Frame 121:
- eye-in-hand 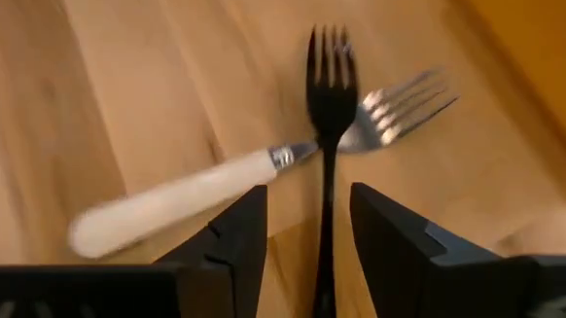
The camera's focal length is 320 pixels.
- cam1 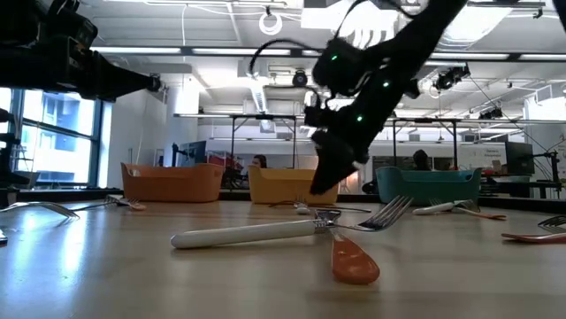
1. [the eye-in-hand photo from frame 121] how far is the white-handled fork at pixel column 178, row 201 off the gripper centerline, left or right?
left: 5.1 centimetres
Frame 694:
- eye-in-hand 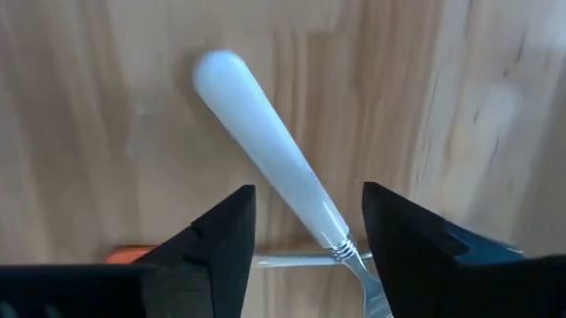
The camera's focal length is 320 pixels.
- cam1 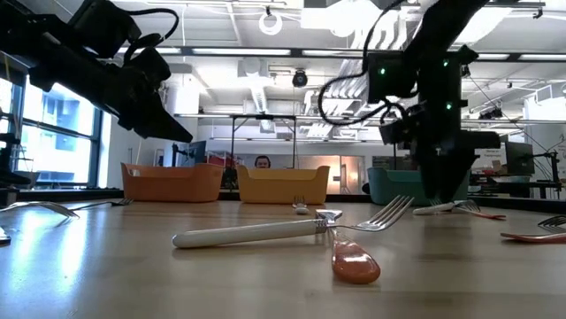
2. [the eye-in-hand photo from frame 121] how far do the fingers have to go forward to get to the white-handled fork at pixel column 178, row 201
1.3 centimetres
